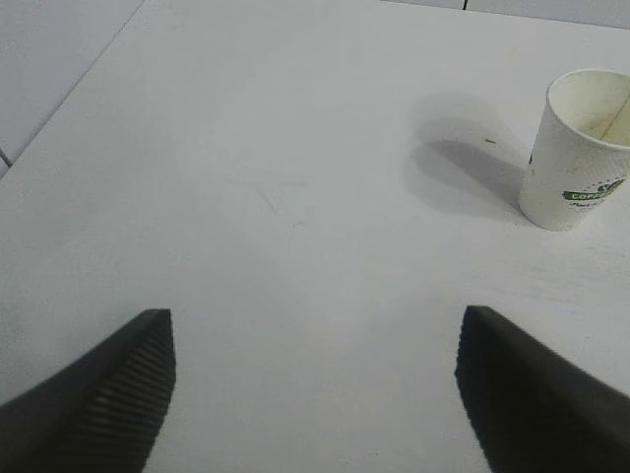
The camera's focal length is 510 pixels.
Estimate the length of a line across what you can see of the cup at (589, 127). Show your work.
Real size: about 12.8 cm
Endpoints: (561, 230), (605, 71)
Apparent size = sqrt((605 - 561)^2 + (230 - 71)^2) = 165 px
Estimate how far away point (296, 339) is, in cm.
37.8
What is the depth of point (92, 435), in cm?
8.1
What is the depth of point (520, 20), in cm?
64.7
